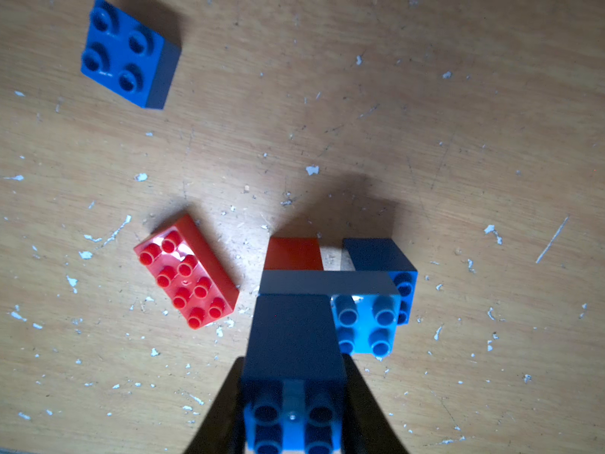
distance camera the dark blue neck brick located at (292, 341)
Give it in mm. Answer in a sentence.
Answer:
The depth at the dark blue neck brick located at (292, 341) is 82mm.
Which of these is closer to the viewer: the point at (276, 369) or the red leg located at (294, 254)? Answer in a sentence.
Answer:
Of the two, the point at (276, 369) and the red leg located at (294, 254), the one nearest the camera is the point at (276, 369).
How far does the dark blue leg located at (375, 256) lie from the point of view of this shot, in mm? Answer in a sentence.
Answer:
From the viewpoint of this photo, the dark blue leg located at (375, 256) is 148mm away.
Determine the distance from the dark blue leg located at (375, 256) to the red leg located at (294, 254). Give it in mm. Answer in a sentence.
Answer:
A string stretched from the dark blue leg located at (375, 256) to the red leg located at (294, 254) would measure 46mm.
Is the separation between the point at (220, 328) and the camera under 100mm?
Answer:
No.
